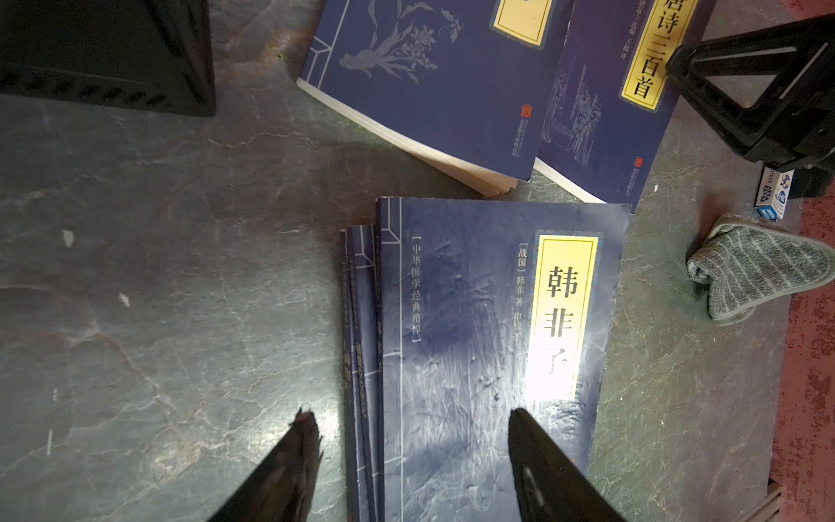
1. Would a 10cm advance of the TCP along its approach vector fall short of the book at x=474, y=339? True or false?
false
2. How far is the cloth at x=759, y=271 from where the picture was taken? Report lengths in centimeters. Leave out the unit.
31.9
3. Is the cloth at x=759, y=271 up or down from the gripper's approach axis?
down
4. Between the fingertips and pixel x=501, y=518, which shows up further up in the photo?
the fingertips
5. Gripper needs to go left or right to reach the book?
right
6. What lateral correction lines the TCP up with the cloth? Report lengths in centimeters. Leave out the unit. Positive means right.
+37.6
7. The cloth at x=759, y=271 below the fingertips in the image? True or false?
false
